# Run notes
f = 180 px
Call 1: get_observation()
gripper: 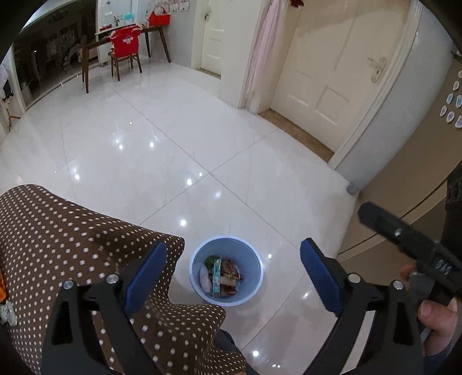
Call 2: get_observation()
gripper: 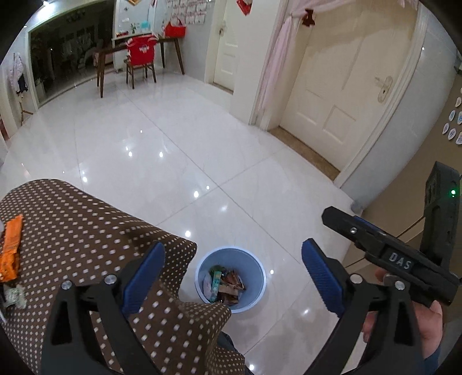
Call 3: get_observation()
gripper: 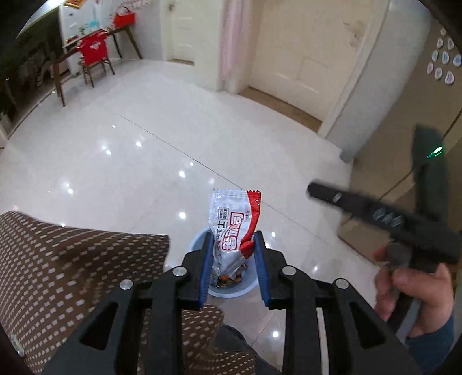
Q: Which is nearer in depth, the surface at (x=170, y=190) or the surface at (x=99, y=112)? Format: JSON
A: {"estimate": "surface at (x=170, y=190)"}
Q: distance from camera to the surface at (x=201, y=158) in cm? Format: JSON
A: {"estimate_cm": 104.4}
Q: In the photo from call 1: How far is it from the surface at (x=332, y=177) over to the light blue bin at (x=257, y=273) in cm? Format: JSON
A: {"estimate_cm": 108.7}
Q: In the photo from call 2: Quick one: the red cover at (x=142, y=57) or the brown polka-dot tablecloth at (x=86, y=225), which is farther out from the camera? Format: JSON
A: {"estimate": "red cover"}
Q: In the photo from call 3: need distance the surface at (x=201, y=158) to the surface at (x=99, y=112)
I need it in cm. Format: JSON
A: {"estimate_cm": 127.3}
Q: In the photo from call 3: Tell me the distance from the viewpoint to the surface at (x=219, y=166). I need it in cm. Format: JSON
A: {"estimate_cm": 103.0}
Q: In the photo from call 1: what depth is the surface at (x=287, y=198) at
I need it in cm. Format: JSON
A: {"estimate_cm": 108.1}
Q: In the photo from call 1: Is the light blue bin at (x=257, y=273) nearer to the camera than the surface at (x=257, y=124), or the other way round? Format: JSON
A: {"estimate": "light blue bin at (x=257, y=273)"}
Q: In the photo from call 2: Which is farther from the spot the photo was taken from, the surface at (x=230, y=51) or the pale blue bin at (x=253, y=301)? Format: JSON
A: {"estimate": "surface at (x=230, y=51)"}
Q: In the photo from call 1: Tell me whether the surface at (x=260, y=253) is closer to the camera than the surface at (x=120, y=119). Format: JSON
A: {"estimate": true}
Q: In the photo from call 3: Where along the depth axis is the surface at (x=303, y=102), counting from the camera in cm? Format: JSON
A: {"estimate_cm": 139.6}
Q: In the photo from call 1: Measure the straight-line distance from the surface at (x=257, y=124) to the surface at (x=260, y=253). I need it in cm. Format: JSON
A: {"estimate_cm": 110.7}
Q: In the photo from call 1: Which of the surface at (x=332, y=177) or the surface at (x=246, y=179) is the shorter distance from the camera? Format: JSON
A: {"estimate": "surface at (x=246, y=179)"}
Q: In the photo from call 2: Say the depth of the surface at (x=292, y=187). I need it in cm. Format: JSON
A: {"estimate_cm": 125.7}
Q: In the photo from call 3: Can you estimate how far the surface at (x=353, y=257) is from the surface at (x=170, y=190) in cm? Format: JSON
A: {"estimate_cm": 112.1}
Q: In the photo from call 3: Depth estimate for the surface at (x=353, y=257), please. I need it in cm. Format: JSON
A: {"estimate_cm": 82.1}
